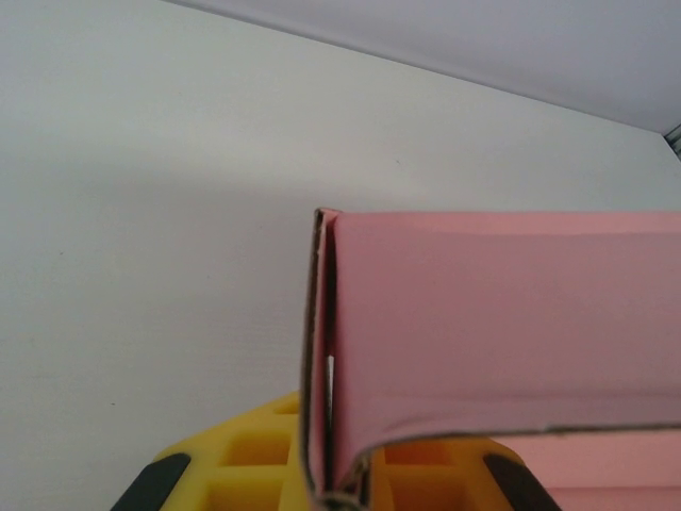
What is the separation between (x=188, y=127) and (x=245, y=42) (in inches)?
5.58

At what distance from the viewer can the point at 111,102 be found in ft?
1.03

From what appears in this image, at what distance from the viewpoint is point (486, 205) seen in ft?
1.36

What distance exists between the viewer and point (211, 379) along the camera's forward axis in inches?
9.37

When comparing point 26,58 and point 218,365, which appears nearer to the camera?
point 218,365

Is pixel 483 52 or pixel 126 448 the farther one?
pixel 483 52

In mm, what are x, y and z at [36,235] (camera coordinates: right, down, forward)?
(-177, -12, 244)

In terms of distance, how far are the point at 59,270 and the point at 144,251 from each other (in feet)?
0.15

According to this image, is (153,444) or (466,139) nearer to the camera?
(153,444)

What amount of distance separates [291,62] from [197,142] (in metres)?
0.16

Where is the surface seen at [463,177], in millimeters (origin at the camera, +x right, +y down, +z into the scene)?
(129, -80, 425)

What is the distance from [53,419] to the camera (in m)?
0.20

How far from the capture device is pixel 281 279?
288 millimetres

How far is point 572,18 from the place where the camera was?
20.49 inches

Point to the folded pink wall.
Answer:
(500, 319)

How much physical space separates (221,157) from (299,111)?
0.328 feet

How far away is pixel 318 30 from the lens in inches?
19.52

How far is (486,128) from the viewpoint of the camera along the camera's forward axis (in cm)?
49.2
